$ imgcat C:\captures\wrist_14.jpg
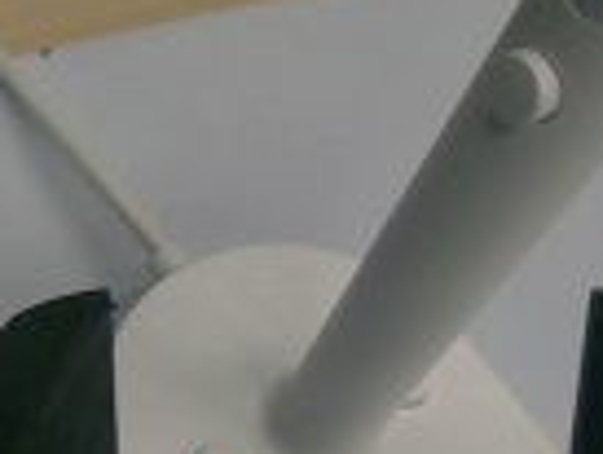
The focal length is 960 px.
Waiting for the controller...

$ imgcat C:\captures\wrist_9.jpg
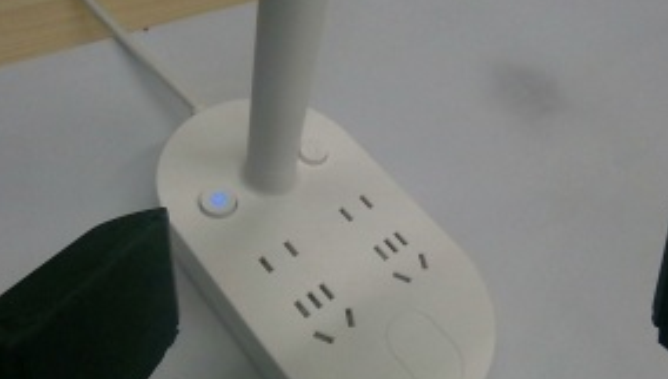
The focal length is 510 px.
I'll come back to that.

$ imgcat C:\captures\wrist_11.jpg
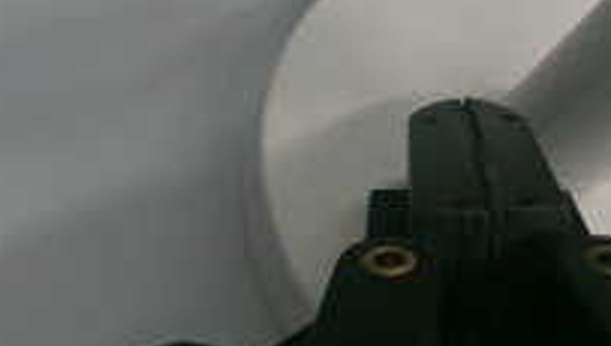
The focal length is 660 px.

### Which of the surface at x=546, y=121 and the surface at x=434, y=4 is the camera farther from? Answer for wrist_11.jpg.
The surface at x=434, y=4.

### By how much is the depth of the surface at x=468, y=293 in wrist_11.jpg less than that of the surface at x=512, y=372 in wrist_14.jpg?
7.9 inches.

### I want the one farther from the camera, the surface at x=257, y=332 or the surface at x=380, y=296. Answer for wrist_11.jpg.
The surface at x=257, y=332.

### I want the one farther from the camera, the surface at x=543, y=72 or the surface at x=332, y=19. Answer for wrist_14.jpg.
The surface at x=332, y=19.

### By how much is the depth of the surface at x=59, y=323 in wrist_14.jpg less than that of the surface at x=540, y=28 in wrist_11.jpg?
1.6 inches.

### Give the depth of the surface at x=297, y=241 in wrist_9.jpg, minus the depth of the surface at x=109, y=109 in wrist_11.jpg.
3.0 inches.

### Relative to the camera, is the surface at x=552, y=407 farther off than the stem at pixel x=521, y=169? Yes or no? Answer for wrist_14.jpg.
Yes.

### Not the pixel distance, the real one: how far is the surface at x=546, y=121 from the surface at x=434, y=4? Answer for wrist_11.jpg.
About 2.1 inches.

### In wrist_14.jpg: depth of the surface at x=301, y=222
About 11.4 inches.

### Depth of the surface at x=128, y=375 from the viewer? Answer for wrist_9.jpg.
About 3.1 inches.

